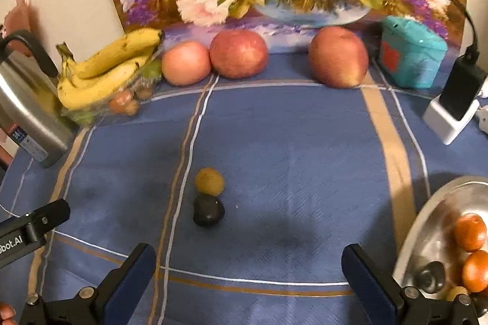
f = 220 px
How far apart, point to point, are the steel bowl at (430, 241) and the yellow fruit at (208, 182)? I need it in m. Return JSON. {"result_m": 0.200}
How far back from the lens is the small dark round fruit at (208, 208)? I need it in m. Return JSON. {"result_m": 0.175}
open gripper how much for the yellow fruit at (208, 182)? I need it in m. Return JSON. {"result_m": 0.026}
